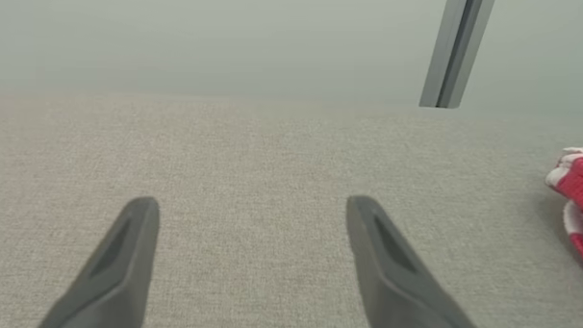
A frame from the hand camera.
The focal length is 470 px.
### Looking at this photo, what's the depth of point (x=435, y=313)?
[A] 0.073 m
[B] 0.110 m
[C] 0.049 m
[A]

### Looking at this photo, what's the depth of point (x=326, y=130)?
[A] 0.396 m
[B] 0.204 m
[A]

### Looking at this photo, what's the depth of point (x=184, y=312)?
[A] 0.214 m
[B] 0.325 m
[A]

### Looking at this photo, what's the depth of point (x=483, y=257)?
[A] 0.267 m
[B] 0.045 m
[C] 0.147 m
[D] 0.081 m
[A]

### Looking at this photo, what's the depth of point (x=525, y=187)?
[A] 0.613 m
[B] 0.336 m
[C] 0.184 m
[B]

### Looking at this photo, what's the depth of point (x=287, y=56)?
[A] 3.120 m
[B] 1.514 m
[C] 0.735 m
[C]

